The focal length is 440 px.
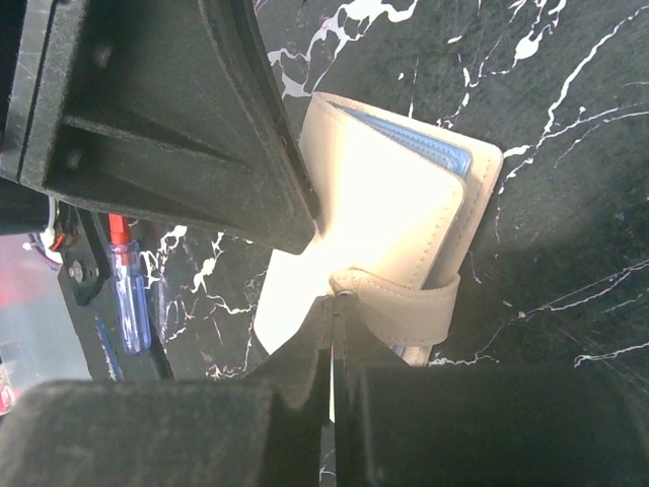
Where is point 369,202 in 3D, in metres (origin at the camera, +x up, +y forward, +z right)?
(0.013, 0.144, 0.015)

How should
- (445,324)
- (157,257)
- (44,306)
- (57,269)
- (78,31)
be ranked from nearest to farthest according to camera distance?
(78,31)
(445,324)
(157,257)
(57,269)
(44,306)

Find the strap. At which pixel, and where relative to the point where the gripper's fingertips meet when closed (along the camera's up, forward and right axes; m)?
(407, 307), offset (-0.001, -0.010, 0.029)

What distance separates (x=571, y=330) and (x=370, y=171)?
0.08 meters

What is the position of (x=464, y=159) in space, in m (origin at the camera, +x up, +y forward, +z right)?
(0.026, 0.133, 0.043)

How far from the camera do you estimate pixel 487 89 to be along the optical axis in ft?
0.44

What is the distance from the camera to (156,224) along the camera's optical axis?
0.29 meters

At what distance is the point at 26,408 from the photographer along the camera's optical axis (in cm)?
3.3

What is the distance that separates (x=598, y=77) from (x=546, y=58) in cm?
1.5

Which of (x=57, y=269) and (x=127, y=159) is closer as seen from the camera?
(x=127, y=159)

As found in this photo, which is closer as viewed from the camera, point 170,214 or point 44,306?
point 170,214

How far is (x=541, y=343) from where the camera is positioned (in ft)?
0.43

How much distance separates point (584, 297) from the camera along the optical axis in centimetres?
12.2

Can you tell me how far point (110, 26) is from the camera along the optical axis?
99mm

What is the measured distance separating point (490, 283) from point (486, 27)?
0.259 feet

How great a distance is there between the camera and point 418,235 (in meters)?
0.13

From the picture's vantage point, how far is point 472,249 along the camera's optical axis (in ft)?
0.47

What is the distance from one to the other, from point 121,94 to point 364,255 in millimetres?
84
